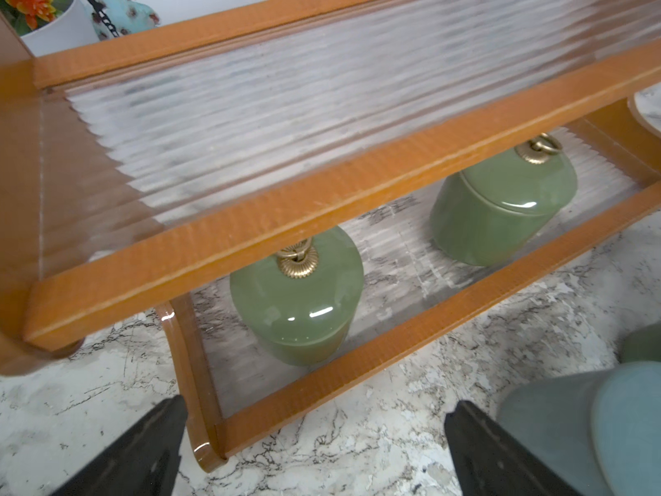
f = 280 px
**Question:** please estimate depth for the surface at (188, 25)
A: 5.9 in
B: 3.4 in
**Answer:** A: 5.9 in

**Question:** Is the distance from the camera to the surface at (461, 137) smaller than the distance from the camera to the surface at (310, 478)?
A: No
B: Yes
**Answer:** B: Yes

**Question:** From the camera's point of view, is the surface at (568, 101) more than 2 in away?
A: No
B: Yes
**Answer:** B: Yes

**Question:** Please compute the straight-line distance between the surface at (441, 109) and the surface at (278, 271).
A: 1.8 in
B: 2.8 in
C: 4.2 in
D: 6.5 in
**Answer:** C: 4.2 in

